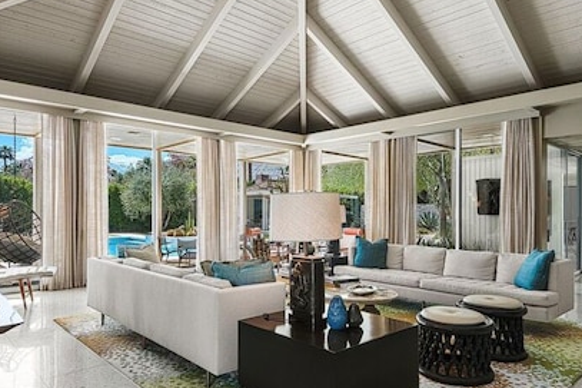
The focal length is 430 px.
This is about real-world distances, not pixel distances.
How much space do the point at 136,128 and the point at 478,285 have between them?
5.96 m

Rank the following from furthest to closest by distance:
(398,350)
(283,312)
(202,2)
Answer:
(202,2)
(283,312)
(398,350)

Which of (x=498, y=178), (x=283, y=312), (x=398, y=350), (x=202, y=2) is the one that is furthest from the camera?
(x=498, y=178)

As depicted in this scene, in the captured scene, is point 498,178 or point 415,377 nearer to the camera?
point 415,377

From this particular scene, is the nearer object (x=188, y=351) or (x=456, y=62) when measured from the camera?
(x=188, y=351)

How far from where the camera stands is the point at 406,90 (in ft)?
25.9

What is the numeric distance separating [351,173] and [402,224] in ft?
9.28

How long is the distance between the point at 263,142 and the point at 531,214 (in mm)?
5241

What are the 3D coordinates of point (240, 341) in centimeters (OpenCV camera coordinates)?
(-31, 93, 268)

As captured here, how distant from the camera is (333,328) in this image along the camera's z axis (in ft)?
8.07

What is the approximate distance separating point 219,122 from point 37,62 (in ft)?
10.00

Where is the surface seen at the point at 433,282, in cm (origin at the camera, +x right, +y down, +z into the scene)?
(173, 108, 519)

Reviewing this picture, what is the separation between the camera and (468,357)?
10.2 ft

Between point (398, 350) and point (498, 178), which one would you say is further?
point (498, 178)

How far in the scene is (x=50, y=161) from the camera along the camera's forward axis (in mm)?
6628

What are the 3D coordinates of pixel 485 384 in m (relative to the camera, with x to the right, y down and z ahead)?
(1.39, 1.36, 3.01)

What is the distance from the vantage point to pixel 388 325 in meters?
2.58

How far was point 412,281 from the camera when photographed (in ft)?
18.0

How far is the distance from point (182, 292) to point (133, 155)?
18.4 feet

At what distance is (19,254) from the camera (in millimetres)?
6558

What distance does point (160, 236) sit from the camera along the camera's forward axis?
8094mm

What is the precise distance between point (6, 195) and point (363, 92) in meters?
6.20

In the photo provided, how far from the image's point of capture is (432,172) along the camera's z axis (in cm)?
836
